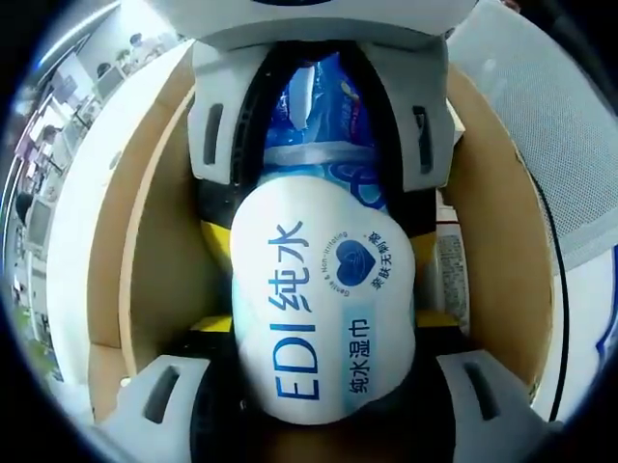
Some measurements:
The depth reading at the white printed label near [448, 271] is 3.8 inches.
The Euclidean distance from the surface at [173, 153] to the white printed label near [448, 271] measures 5.9 inches.
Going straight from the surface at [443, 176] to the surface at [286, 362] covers 3.6 inches.
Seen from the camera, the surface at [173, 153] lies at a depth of 2.7 inches.
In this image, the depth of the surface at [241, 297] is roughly 3.0 inches.
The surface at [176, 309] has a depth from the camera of 2.5 inches.
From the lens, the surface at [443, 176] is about 2.7 inches away.
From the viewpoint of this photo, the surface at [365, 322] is 2.5 inches away.
